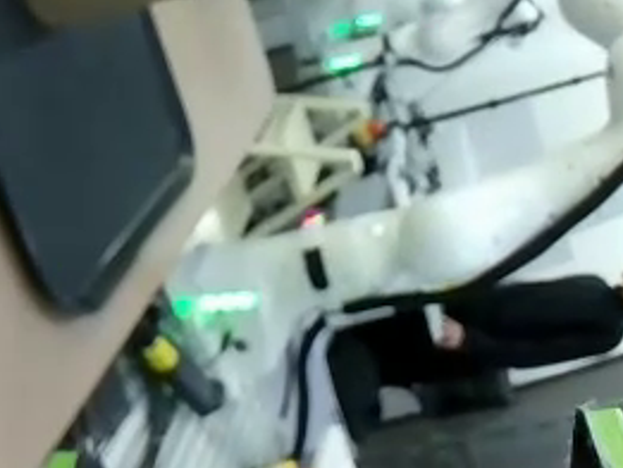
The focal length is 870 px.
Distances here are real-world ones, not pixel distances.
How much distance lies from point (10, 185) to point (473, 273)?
2.058ft

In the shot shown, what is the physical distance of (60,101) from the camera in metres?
0.617

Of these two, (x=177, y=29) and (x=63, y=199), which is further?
(x=177, y=29)

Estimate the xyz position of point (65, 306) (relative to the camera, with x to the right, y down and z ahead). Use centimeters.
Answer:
(-16.1, 5.0, 55.5)

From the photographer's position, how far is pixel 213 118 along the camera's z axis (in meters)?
0.951

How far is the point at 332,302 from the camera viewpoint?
110.9cm

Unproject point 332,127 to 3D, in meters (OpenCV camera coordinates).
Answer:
(0.063, -0.308, 2.514)

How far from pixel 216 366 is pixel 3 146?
0.610 m

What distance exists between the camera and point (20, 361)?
1.680 ft

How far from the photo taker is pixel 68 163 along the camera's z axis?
0.612 m

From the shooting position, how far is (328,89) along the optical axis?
2603 millimetres

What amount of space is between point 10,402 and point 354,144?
6.657 feet

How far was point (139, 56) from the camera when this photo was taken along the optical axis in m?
0.775

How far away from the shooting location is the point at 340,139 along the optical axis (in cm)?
245.2

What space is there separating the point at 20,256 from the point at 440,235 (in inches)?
23.17

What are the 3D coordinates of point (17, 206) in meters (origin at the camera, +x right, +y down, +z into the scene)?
(-0.189, -0.015, 0.537)

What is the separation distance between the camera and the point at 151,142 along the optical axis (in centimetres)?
77.0

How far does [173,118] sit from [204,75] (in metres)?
0.134
